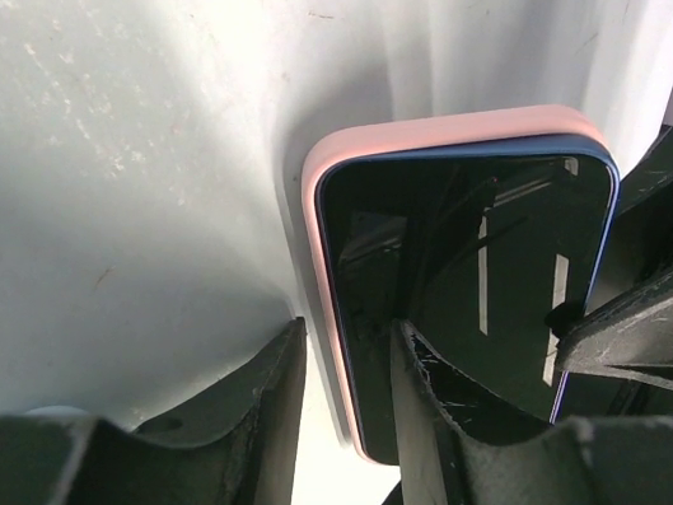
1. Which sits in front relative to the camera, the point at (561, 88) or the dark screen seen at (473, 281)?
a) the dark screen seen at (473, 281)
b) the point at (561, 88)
a)
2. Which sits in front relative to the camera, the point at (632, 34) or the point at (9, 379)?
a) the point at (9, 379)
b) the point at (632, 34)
a)
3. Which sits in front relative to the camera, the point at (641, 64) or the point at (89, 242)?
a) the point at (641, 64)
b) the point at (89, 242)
b)
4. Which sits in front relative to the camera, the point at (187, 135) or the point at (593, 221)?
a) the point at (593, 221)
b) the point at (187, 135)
b)
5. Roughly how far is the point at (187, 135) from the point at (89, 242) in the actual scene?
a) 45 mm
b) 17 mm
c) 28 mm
c)
